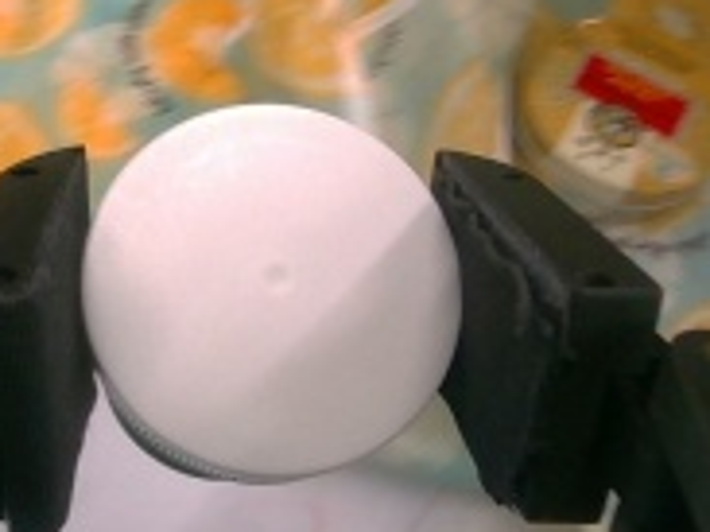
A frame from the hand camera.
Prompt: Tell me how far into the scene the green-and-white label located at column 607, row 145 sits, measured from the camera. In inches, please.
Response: 11.4 in

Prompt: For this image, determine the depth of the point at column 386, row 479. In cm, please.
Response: 24.9 cm

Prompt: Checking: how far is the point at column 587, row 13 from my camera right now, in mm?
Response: 344 mm

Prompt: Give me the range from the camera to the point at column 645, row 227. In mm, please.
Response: 305 mm

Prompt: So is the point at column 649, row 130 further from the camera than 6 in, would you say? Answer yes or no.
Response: yes

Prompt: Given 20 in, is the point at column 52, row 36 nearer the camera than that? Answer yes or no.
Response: yes

